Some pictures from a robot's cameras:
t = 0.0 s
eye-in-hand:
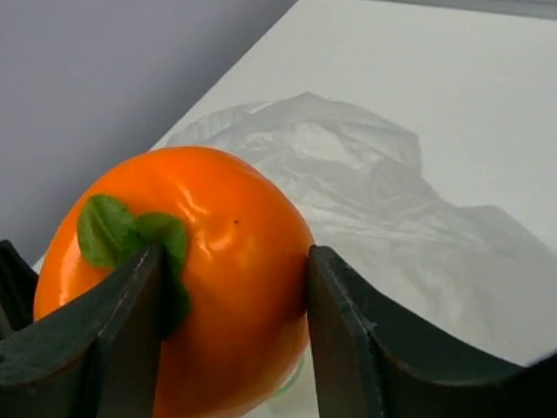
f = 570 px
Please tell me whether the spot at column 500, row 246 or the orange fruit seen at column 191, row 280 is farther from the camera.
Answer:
the spot at column 500, row 246
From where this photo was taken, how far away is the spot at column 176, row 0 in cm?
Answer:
73.0 cm
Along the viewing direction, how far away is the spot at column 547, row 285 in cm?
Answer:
41.4 cm
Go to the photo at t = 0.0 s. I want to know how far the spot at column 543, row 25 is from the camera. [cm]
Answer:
58.4 cm
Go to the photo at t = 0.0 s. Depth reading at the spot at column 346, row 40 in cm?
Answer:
69.5 cm
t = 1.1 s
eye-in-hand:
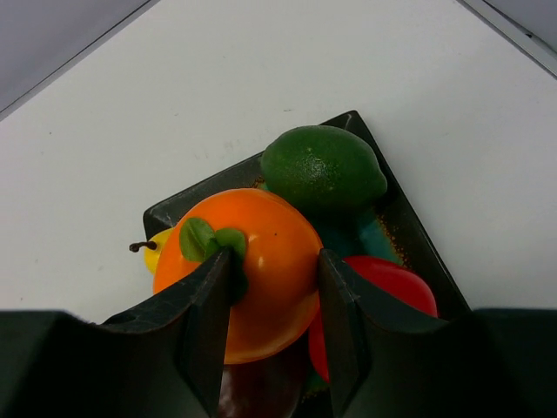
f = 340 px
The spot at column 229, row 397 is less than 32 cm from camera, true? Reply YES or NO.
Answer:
YES
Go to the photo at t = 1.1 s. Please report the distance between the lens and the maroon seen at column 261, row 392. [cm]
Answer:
18.4 cm
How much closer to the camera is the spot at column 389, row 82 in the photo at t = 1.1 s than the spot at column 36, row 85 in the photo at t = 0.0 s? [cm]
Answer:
34.8 cm
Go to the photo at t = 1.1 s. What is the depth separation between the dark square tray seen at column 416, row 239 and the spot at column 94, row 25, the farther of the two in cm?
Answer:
19.9 cm
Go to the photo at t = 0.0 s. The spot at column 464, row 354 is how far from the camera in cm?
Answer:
8.0 cm
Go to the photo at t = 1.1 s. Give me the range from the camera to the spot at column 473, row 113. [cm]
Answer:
26.5 cm
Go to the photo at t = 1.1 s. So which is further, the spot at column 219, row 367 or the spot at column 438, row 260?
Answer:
the spot at column 438, row 260
